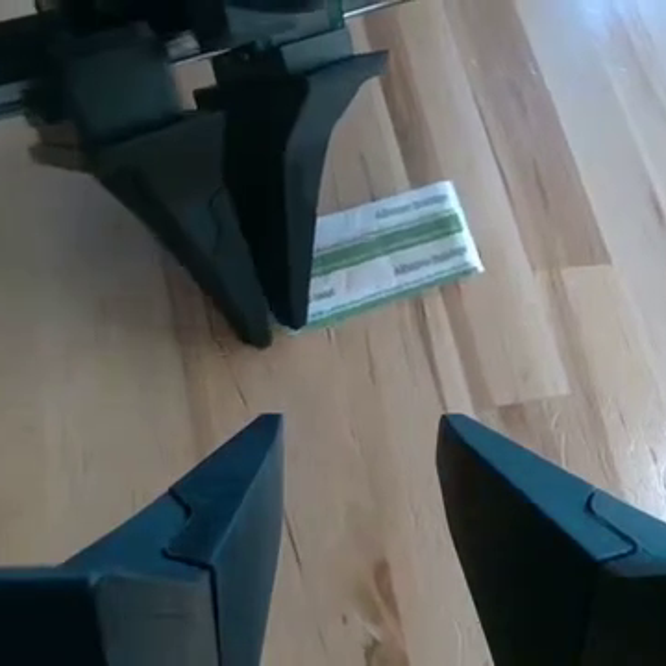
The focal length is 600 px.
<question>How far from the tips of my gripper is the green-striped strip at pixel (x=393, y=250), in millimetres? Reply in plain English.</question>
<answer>116 mm away.</answer>
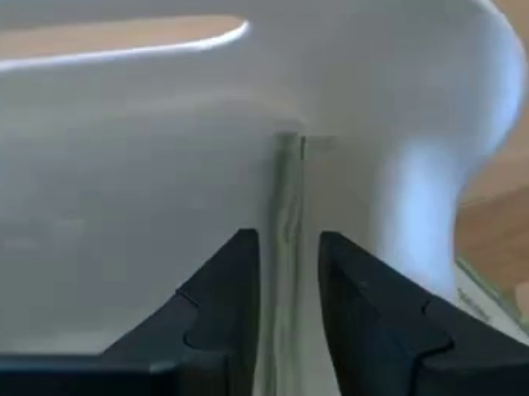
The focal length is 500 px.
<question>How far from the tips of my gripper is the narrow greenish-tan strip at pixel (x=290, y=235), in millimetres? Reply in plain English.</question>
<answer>40 mm away.</answer>
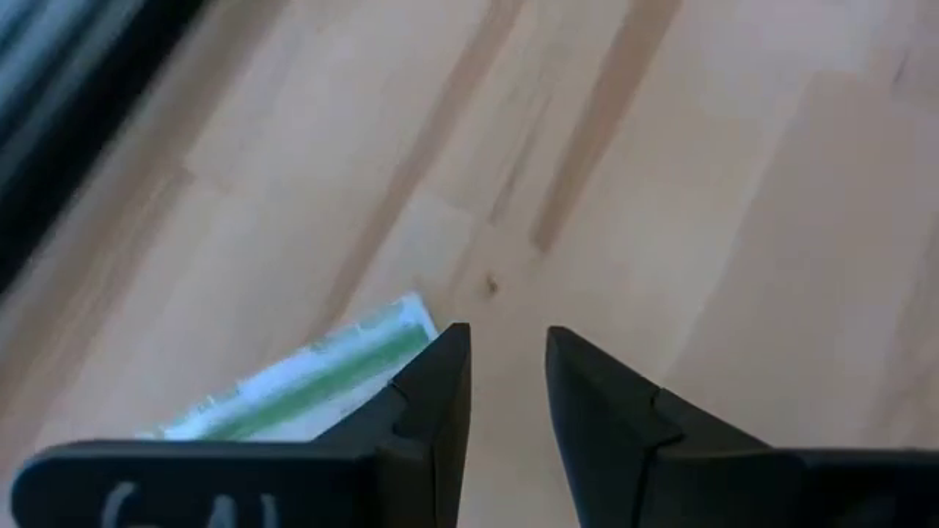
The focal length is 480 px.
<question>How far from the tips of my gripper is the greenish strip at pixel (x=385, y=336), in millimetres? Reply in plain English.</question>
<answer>37 mm away.</answer>
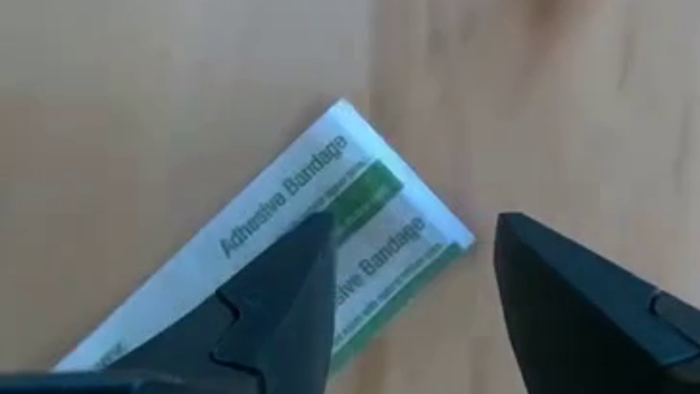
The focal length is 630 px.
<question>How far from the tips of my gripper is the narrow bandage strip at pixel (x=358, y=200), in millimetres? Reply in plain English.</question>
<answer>14 mm away.</answer>
